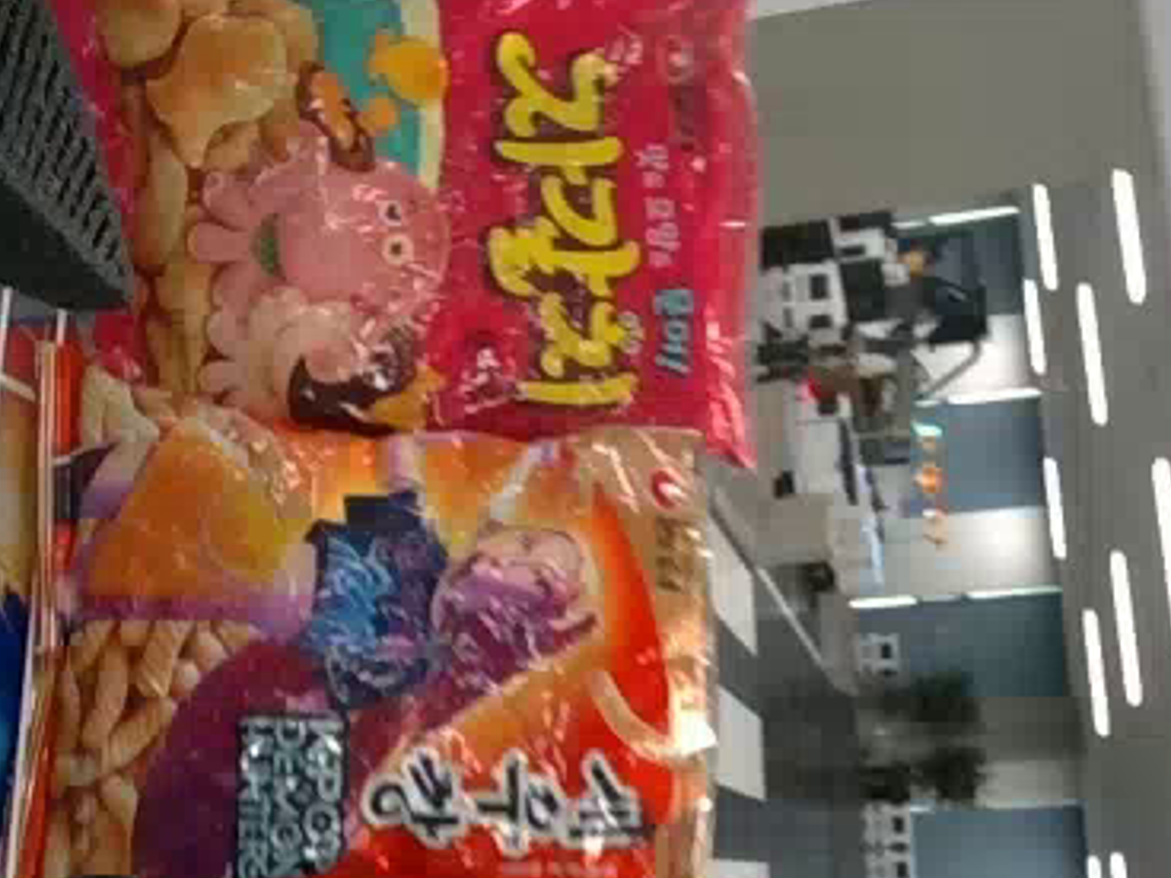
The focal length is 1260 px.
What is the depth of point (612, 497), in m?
0.399
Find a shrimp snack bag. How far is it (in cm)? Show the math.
Position in the image: (402, 666)
Edges: (65, 633), (707, 670)
Size in the image = sqrt((707 - 65)^2 + (670 - 633)^2) = 643 px
Actual size ≈ 18.9 cm
Depth = focal length * actual size / size in the image = 1260 * 18.9 / 643 = 37.0 cm
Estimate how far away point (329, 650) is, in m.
0.358
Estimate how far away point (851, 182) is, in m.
2.211
